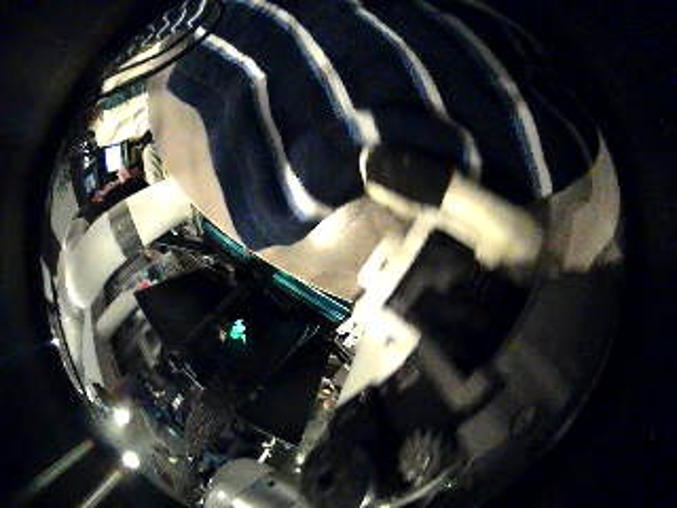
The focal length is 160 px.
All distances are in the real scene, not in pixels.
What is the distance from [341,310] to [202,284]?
29.9 cm

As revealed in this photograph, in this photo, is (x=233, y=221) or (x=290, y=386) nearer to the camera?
(x=233, y=221)

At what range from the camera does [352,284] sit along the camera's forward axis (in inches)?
3.79

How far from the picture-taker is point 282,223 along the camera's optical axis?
0.277 ft

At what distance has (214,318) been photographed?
0.17 m

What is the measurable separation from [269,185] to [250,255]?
0.658 feet

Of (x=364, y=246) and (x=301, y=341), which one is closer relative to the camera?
(x=364, y=246)

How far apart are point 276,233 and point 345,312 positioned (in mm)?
173

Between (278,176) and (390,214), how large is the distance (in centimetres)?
5.6

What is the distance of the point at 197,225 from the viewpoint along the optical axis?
0.25m

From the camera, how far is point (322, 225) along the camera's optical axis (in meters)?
0.08

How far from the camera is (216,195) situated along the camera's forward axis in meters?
0.10

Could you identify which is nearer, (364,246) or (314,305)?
(364,246)

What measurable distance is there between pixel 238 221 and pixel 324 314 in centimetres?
19.9

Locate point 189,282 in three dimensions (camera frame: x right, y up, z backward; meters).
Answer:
(-0.306, -0.070, -0.263)

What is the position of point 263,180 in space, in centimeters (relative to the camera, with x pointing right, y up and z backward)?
(-3.6, 3.5, -7.4)

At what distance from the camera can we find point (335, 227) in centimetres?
7.8

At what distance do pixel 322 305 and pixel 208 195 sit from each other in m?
0.20

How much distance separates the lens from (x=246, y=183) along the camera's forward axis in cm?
7.7

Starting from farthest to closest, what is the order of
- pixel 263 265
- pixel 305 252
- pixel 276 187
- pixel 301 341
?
pixel 263 265
pixel 301 341
pixel 305 252
pixel 276 187

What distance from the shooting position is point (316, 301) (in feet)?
0.78

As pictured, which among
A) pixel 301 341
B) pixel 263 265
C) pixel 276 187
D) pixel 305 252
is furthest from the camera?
pixel 263 265

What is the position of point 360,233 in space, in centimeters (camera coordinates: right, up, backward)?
(1.3, 0.8, -7.5)
